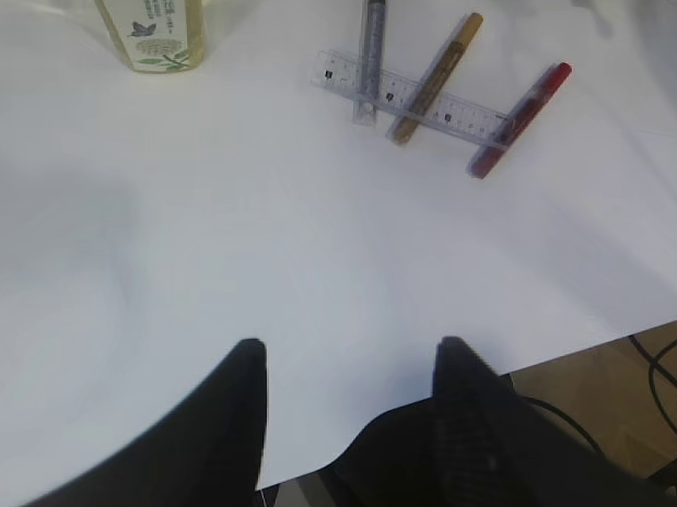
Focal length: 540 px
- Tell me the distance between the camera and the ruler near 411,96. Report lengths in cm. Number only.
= 42.3
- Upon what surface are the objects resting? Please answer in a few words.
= A white tabletop
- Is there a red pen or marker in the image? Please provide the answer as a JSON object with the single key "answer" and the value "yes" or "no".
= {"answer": "yes"}
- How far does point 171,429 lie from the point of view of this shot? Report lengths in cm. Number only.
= 8.3
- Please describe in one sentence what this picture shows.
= The picture shows a white tabletop holding a transparent ruler laid across three pens or markers, with part of a container bearing a bird and leaf design at the top left and two dark gripper fingers in the foreground.
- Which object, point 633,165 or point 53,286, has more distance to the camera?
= point 633,165
